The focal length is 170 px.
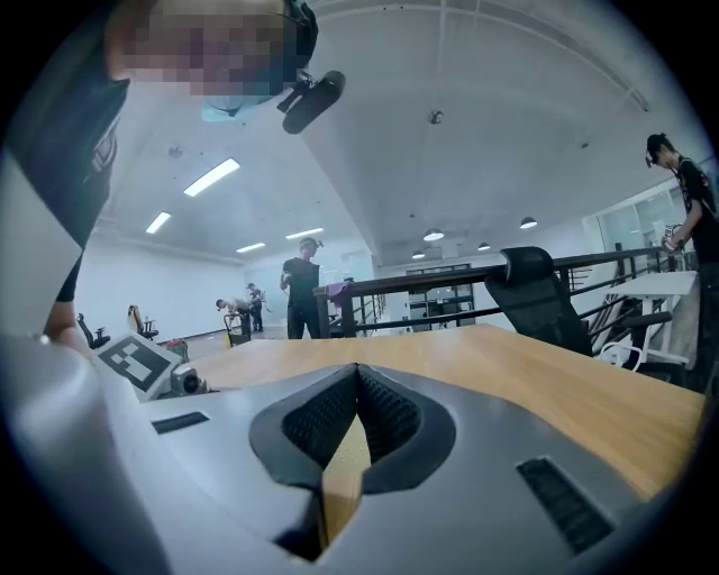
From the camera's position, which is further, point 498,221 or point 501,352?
point 498,221

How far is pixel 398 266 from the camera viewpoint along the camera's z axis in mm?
6650

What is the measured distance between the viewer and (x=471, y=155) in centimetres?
252.4

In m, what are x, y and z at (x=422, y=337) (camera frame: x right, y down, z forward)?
(0.242, 0.212, 0.622)

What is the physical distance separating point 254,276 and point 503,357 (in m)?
7.057

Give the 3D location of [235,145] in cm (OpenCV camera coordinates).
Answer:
(-206.1, -226.4, 191.4)

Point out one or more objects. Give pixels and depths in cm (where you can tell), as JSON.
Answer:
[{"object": "black chair", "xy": [539, 295]}, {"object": "dark railing", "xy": [449, 277], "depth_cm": 78.1}]

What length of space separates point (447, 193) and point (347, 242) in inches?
131.14

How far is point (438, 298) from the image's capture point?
266.12 inches

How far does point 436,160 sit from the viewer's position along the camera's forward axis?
2754mm

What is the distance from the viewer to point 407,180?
3.407 m

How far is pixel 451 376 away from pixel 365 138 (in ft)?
10.676

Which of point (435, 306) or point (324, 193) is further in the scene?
point (435, 306)

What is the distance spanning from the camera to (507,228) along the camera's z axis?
457.6 centimetres

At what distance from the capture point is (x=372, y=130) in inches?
84.00

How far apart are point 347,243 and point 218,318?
5.173m

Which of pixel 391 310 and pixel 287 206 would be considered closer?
pixel 287 206

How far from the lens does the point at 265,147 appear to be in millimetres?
2179
